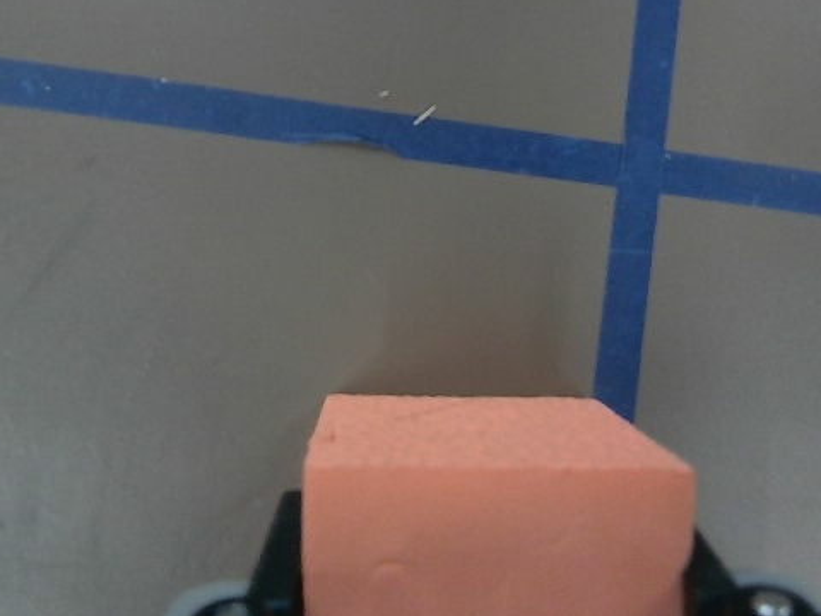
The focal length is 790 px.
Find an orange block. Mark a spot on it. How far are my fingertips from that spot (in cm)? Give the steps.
Where the fingertips would meet: pixel (473, 528), depth ≈ 16.0 cm
Orange block: pixel (484, 522), depth ≈ 11.4 cm
Ahead = object depth − fingertip depth = 11.4 − 16.0 = -4.6 cm
Right of the fingertips ≈ -0.2 cm
Down from the fingertips ≈ -1.8 cm
Distance = √(ahead² + right² + down²) = √((-4.6)² + (-0.2)² + (-1.8)²) = 4.9 cm
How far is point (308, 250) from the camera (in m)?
0.172
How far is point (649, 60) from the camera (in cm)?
17.7
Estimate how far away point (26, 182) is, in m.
0.169
